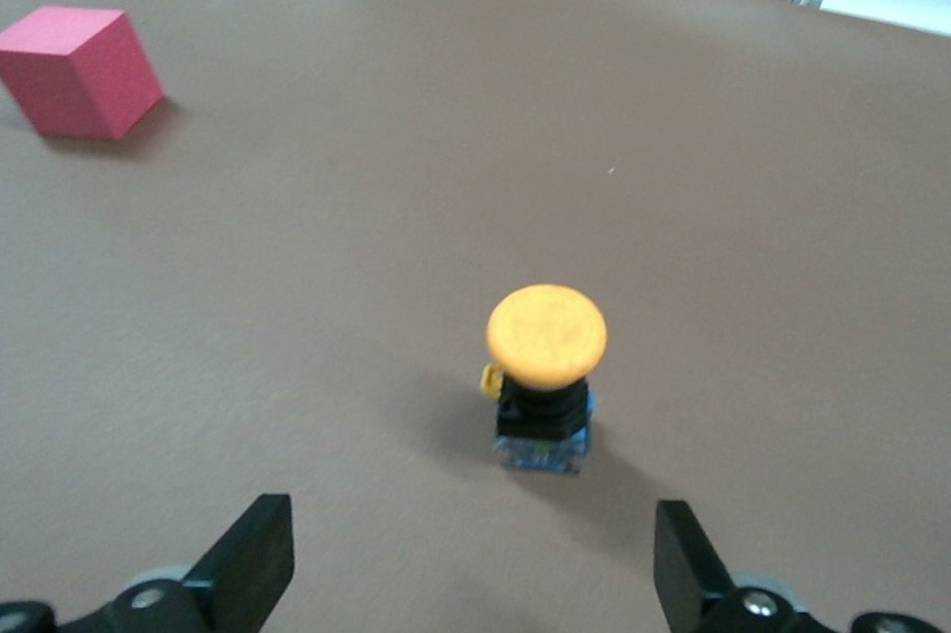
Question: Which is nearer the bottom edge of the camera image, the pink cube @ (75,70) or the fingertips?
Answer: The fingertips are nearer the bottom of the camera image than the pink cube @ (75,70).

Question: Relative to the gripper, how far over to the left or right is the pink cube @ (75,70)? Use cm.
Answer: Looks like 24.7 centimetres left.

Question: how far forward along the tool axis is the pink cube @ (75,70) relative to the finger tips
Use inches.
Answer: 8.3 inches from the fingertips.

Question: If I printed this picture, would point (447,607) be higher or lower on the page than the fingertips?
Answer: Point (447,607) is lower in the picture.

